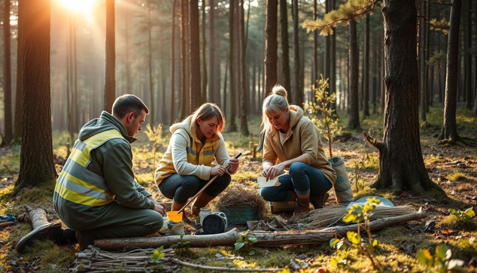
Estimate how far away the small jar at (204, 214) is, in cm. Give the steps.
Opposite edges: (211, 208), (199, 222)
True span ≈ 23.0 cm
Span in pixels = √((211 - 199)² + (222 - 208)²) = 18 px
Focal length ≈ 370 px
Depth = focal length · true span / span in pixels = 370 · 23.0 / 18 = 472.8 cm
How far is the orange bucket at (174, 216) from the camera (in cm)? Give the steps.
Opposite edges: (166, 216), (182, 216)
True span ≈ 20.9 cm
Span in pixels = 182 - 166 = 16 px
Depth = focal length · true span / span in pixels = 370 · 20.9 / 16 = 483.3 cm
